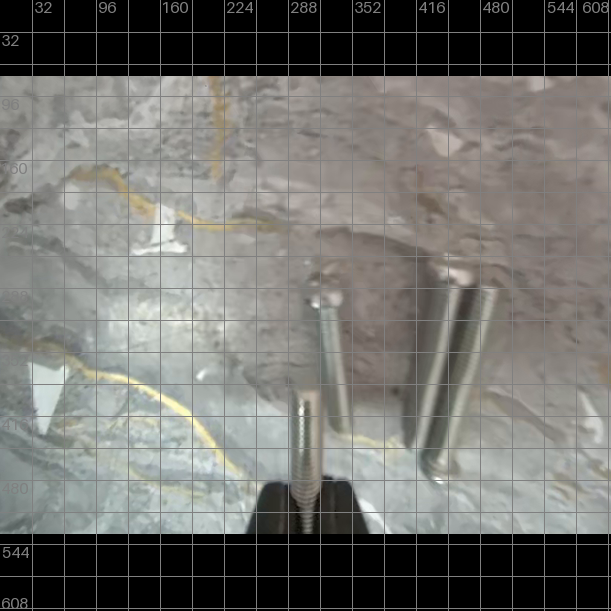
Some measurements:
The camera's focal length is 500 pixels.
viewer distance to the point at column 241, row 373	11.7 cm.
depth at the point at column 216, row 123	9.4 cm.
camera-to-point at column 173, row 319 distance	11.2 cm.
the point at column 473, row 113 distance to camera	9.0 cm.
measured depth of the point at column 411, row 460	12.3 cm.
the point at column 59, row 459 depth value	13.0 cm.
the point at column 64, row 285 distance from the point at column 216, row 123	4.8 cm.
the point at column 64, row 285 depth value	11.1 cm.
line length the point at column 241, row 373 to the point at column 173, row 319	1.9 cm.
